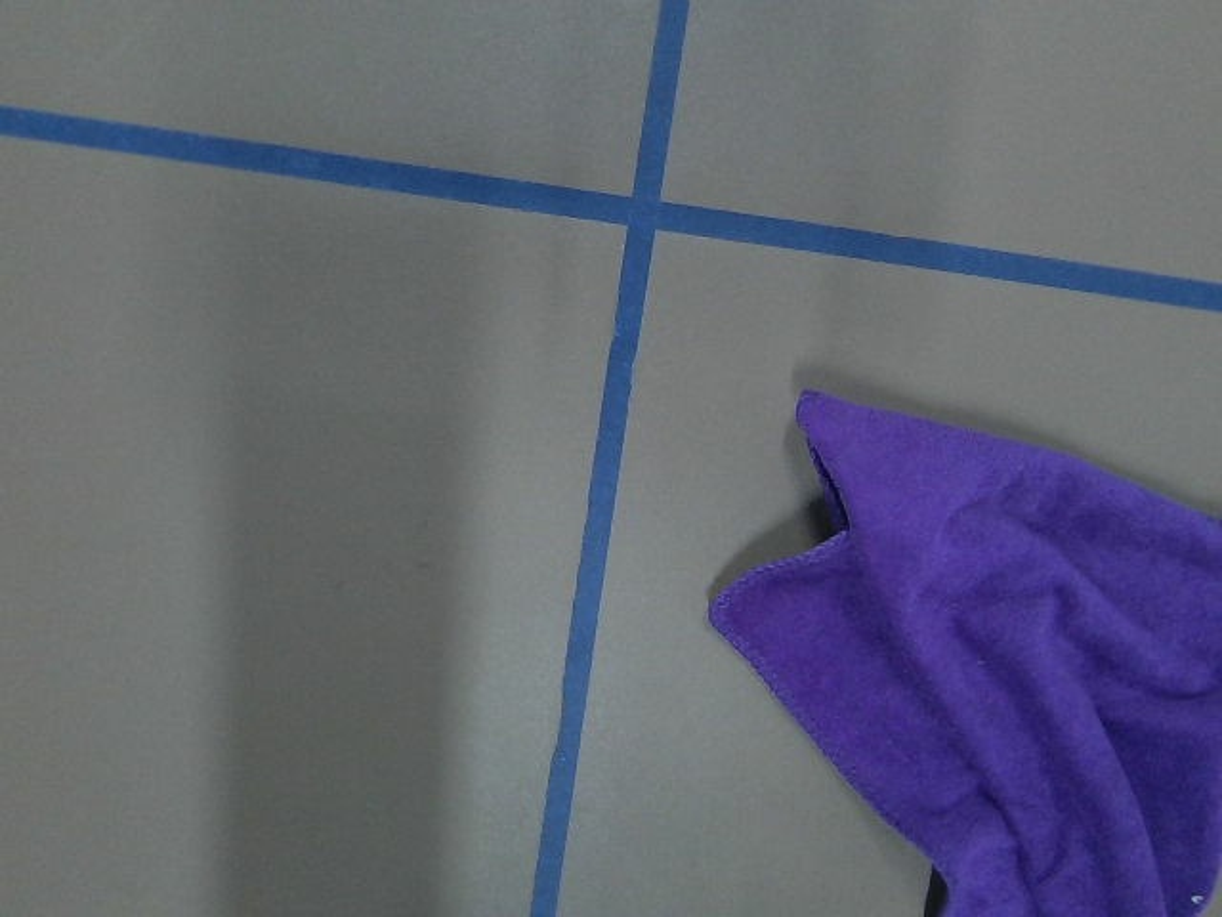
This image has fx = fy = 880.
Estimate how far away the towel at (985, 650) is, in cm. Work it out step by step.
Real size ≈ 16.2 cm
Edge pixels: (934, 863), (1035, 447)
Size in the image = √((1035 − 934)² + (863 − 447)²) = 428 px
Depth = focal length × real size / size in the image = 880 × 16.2 / 428 = 33.3 cm
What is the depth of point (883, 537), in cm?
30.1
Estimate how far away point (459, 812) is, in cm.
34.0
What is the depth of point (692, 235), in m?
0.314
